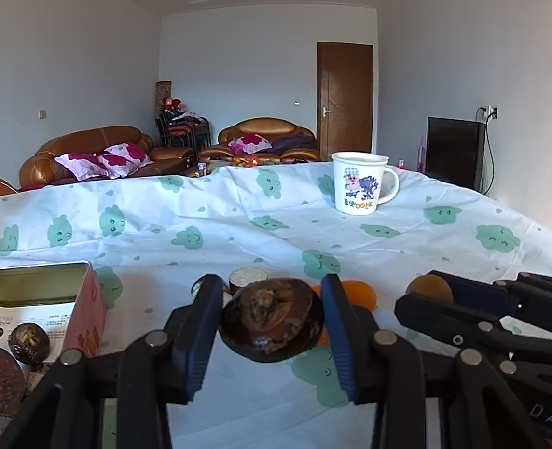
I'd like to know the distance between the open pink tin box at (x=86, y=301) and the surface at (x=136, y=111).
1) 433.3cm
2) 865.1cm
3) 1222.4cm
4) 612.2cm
1)
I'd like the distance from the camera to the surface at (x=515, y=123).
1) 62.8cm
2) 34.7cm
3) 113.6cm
3)
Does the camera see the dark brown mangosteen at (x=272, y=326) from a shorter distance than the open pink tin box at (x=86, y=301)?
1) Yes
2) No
1)
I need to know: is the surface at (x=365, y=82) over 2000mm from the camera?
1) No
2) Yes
2)
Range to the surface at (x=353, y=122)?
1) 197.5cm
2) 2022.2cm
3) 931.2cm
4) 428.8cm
4)
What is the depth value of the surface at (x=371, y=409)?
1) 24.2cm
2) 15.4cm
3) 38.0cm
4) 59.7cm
2)
